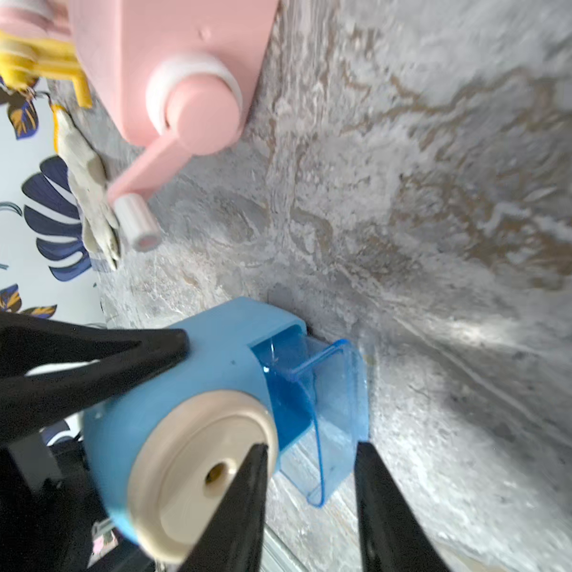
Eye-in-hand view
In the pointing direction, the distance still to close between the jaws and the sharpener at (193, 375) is 0.8 in.
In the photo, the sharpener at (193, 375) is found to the left of the gripper.
